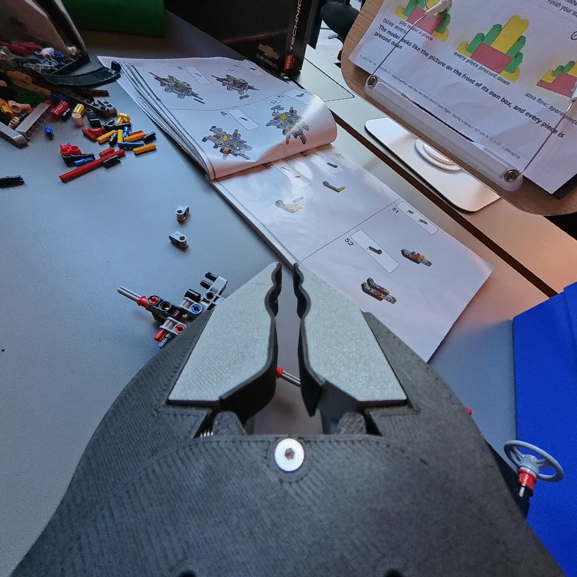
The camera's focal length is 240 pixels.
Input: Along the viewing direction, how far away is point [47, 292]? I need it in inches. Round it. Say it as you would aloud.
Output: Six inches
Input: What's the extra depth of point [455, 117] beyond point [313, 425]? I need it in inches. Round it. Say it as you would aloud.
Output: Four inches
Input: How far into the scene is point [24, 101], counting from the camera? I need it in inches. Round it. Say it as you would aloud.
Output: Ten inches
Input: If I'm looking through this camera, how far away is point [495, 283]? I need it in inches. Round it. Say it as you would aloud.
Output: Eleven inches
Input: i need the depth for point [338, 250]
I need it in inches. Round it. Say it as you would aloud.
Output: Nine inches
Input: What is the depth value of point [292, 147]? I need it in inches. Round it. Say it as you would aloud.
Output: Eleven inches
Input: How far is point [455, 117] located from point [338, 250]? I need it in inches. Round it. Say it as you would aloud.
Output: Eight inches
